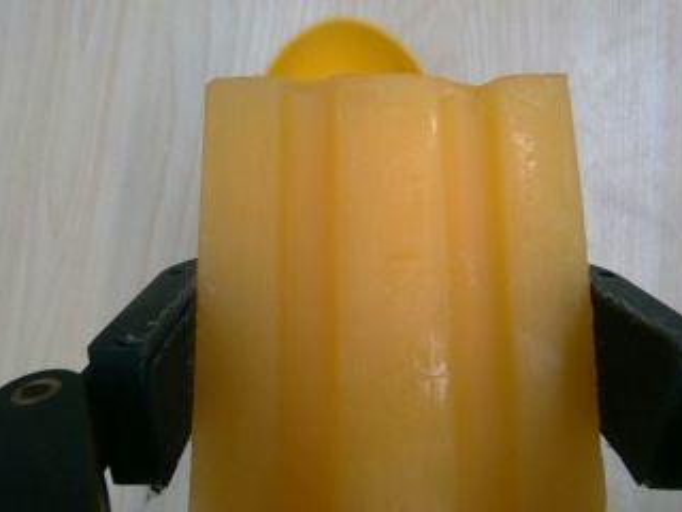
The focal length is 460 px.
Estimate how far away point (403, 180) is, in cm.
7.7
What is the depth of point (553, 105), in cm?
8.1
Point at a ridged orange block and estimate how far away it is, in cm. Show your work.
Location: (397, 395)
Edge pixels: (199, 293), (587, 293)
Size in pixels = 587 - 199 = 388 px
Physical size: about 6.5 cm
Distance from the camera = focal length * physical size / size in pixels = 460 * 6.5 / 388 = 7.7 cm
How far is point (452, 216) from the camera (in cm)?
7.8
